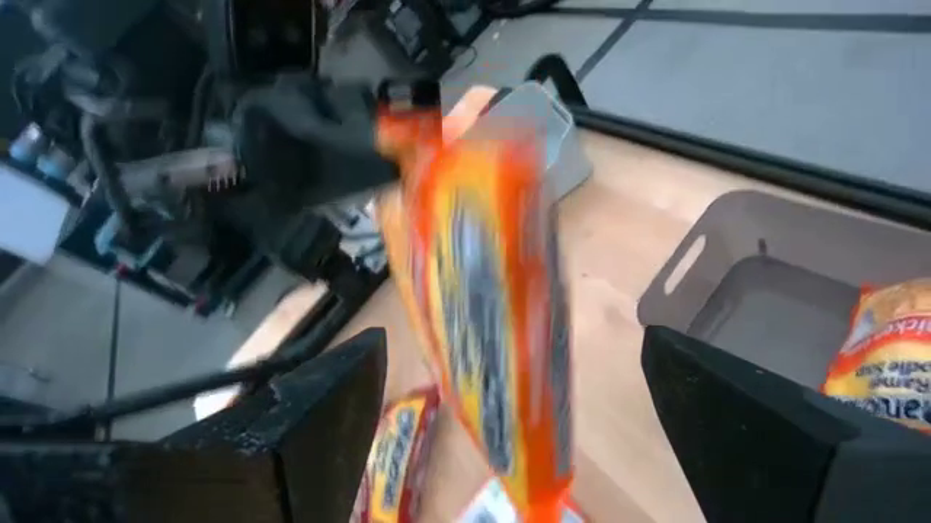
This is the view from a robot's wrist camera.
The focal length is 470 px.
Operator: Homework: given the wrist camera view, must the robot's hand move up or down to point directly at the orange Maruchan packet seen at 880,368? Answer in a sentence.
Robot: In image space, the end effector points at the orange Maruchan packet seen at 880,368 after moving down.
Operator: whats the distance to the grey tray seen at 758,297 from the gripper fingers
In centimeters, please. Reply in plain English.
Robot: Straight-line range from the fingertips to the grey tray: 36.6 centimeters.
Operator: Along the tool's pointing axis, how far past the tip is the orange Maruchan packet seen at 880,368? In centimeters, please. Answer in a sentence.
Robot: Ignoring sideways offset, the orange Maruchan packet seen at 880,368 is ahead of the fingertips along the approach axis by 14.0 centimeters.
Operator: Is the orange Maruchan packet seen at 880,368 to the gripper's left or to its right? Answer in a sentence.
Robot: In this image, the orange Maruchan packet seen at 880,368 sits on the gripper's right.
